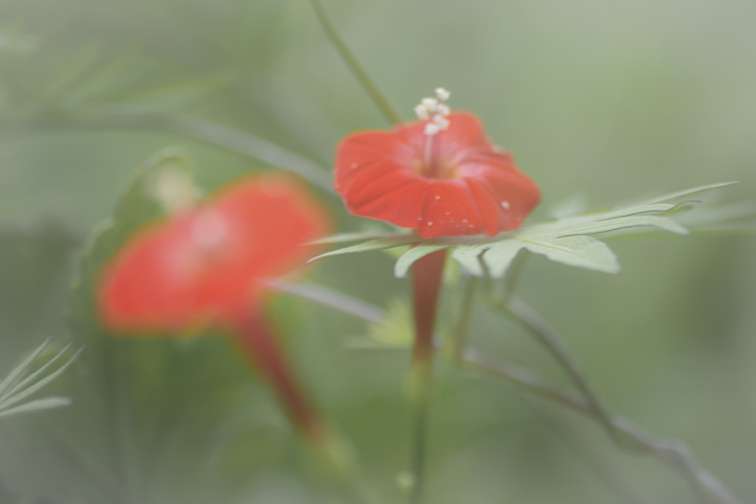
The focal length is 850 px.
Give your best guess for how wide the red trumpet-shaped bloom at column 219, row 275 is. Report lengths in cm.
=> 2.6 centimeters
